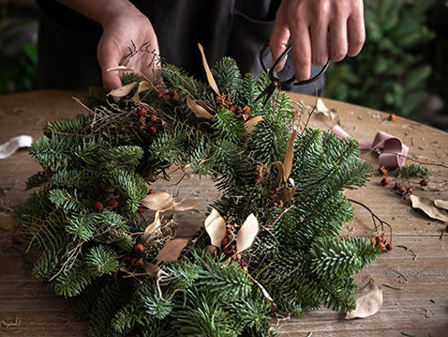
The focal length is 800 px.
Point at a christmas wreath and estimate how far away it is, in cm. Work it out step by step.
Pixel: (231, 235)
Edges: (18, 206), (378, 249)
Size in the image = sqrt((378 - 18)^2 + (249 - 206)^2) = 363 px
Physical size: about 40.1 cm
Distance from the camera = focal length * physical size / size in the image = 800 * 40.1 / 363 = 88.4 cm
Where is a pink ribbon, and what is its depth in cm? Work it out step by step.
Pixel: (382, 147)
Edges: (333, 129), (405, 157)
Size in the image = sqrt((405 - 333)^2 + (157 - 129)^2) = 77 px
Physical size: about 10.2 cm
Distance from the camera = focal length * physical size / size in the image = 800 * 10.2 / 77 = 106.0 cm
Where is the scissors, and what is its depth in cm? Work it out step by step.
Pixel: (276, 80)
Edges: (268, 77), (329, 65)
Size in the image = sqrt((329 - 268)^2 + (77 - 65)^2) = 62 px
Physical size: about 7.2 cm
Distance from the camera = focal length * physical size / size in the image = 800 * 7.2 / 62 = 92.9 cm
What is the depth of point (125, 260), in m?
0.878
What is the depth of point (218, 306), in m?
0.835
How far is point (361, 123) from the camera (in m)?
1.117
